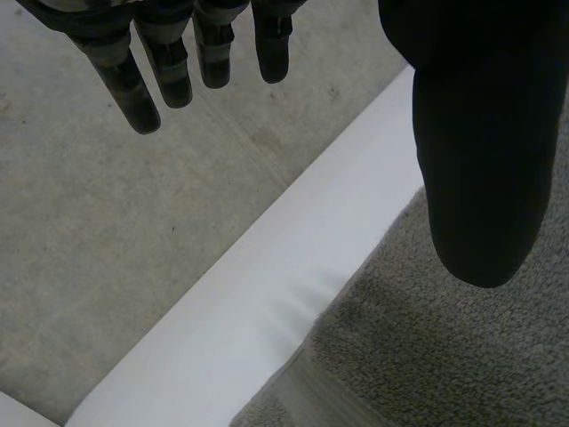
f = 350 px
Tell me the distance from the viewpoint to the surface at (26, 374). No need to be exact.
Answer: It's 0.56 metres away.
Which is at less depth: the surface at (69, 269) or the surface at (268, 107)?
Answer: The surface at (69, 269), by the look of it.
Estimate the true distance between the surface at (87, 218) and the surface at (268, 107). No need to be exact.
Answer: Looks like 0.38 metres.
